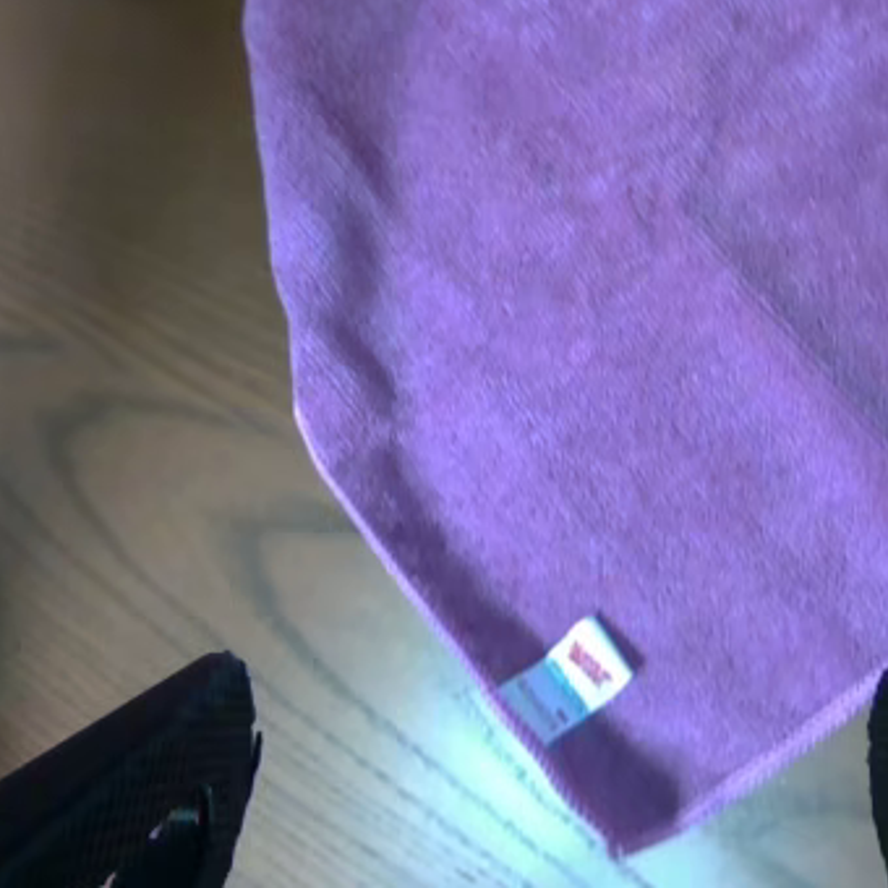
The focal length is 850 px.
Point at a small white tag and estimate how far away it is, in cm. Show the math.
Location: (560, 690)
Edge pixels: (523, 719), (614, 645)
Apparent span = √((614 - 523)² + (719 - 645)²) = 117 px
Physical span ≈ 3.6 cm
Depth = focal length · physical span / apparent span = 850 · 3.6 / 117 = 26.2 cm
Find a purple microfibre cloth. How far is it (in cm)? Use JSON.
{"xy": [810, 249], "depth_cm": 23.1}
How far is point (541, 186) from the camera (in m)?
0.264
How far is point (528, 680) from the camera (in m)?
0.251
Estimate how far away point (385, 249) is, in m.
0.281
